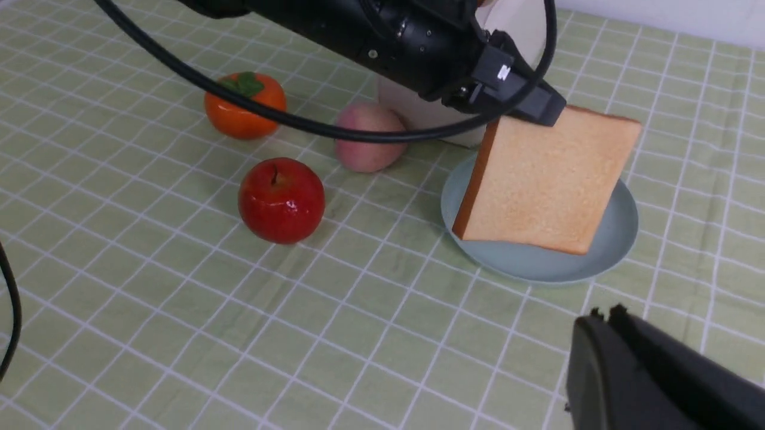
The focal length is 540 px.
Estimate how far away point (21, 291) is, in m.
0.510
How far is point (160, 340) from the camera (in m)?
0.470
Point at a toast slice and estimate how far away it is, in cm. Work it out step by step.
Position in the image: (548, 168)
Endpoints: (477, 155), (609, 200)
Apparent span = √((609 - 477)² + (200 - 155)²) = 139 px
True span ≈ 11.2 cm
Distance from the camera = focal length · true span / apparent span = 540 · 11.2 / 139 = 43.5 cm
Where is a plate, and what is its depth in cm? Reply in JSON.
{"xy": [529, 263], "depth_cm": 50.5}
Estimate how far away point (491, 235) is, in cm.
45.5
